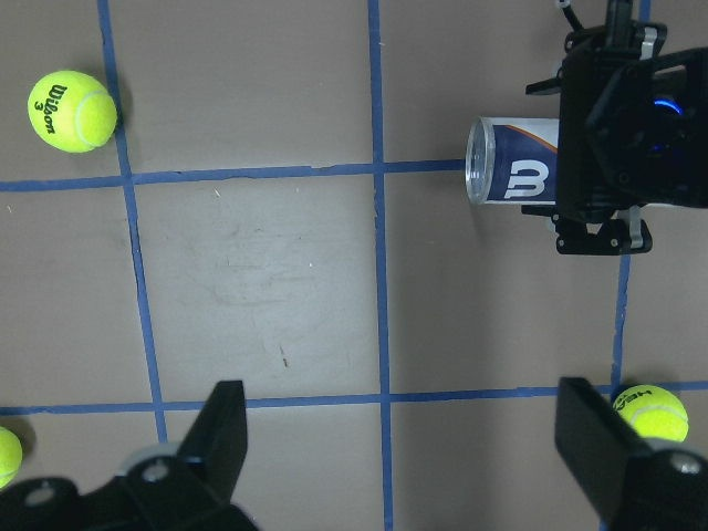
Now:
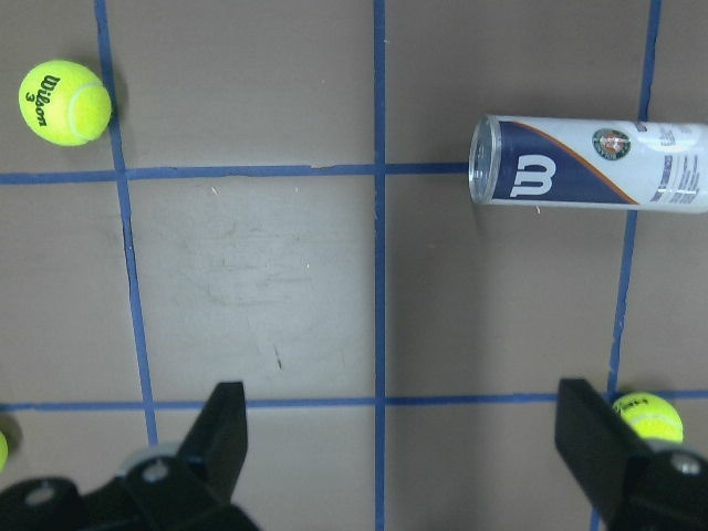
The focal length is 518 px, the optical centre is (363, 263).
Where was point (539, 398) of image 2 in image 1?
[543, 392]
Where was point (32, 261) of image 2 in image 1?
[43, 266]
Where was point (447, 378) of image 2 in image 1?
[451, 374]
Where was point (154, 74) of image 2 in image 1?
[157, 82]
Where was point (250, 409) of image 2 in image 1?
[254, 408]
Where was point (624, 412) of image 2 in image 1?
[628, 404]
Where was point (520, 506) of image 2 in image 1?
[527, 501]
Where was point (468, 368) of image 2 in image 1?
[471, 364]
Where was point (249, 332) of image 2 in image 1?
[254, 331]
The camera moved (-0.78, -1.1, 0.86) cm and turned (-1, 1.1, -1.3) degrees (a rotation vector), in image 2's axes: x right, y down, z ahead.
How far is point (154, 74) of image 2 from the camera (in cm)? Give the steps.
Match in image 1: (157, 82)
Lens distortion: small
With the camera's turn undone = (157, 82) rotated by (1, -1.1, 1.3) degrees = (148, 66)
Shift in y = 66 − 74 = -8 px, too small to triangulate
Depth ≈ 45.5 cm
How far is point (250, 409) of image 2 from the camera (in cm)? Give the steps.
Match in image 1: (254, 408)
Lens distortion: small
With the camera's turn undone = (254, 408) rotated by (1, -1.1, 1.3) degrees = (241, 396)
Shift in y = 396 − 409 = -13 px
Pixels from centre = 396 − 263 = 133 px
Depth = (focal length × move down − pixels from centre × move ahead) ÷ shift = (518 × (-1.1) − 133 × 0.86) ÷ (-13) = (-569.8 − 114.38) ÷ (-13) = -684.18 ÷ (-13) = 52.6 cm
